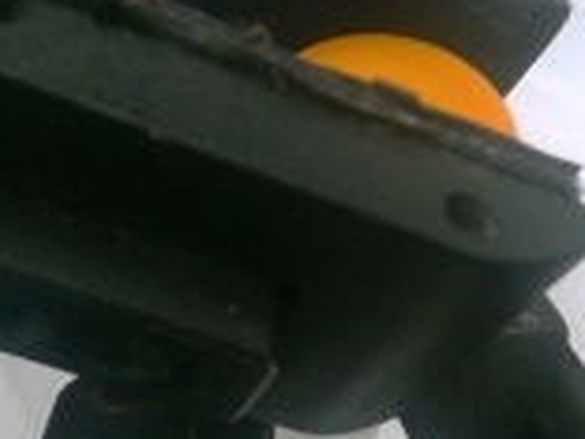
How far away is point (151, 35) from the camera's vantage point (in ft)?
0.22

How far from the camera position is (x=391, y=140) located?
6.5 cm

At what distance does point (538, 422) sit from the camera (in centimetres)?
7.9

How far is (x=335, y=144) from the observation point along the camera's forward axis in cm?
6.8

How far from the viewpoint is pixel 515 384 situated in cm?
7.9

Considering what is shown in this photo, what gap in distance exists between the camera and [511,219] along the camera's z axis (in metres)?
0.07

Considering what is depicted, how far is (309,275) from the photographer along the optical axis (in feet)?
0.24
